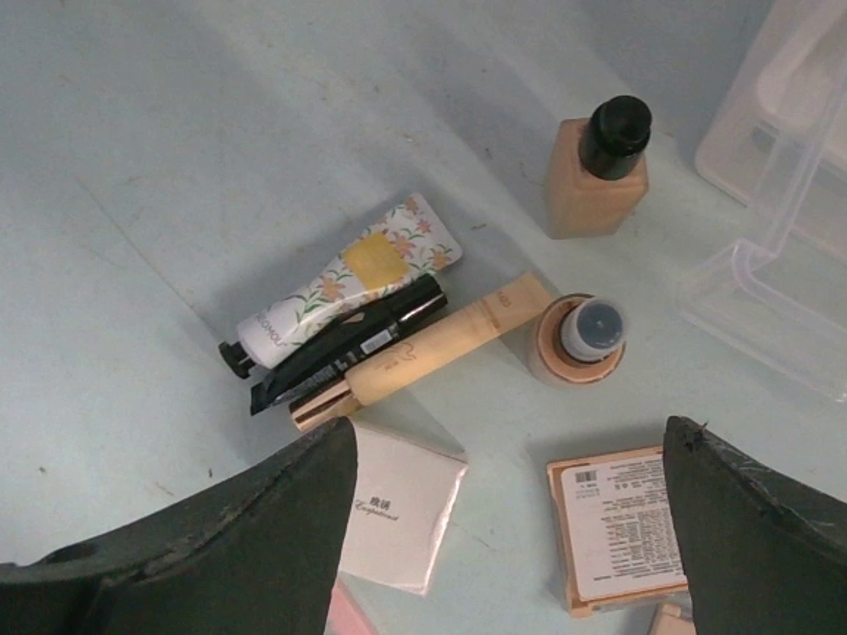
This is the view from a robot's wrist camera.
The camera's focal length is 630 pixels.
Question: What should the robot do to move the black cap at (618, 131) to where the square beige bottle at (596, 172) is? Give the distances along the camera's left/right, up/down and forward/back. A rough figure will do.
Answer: 0 cm to the left / 1 cm down / 2 cm forward.

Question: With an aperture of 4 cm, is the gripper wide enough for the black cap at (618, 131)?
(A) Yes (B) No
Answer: A

